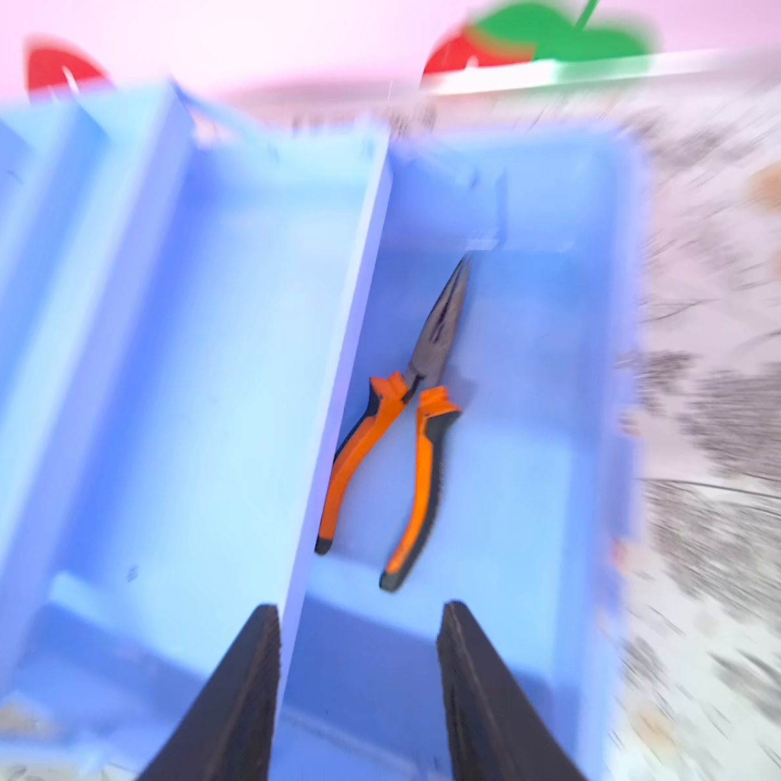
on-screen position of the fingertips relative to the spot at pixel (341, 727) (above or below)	Above.
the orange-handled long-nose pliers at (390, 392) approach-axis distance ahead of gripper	138 millimetres.
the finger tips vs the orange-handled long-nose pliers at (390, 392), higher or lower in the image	Lower.
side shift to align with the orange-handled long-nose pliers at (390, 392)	18 millimetres right.
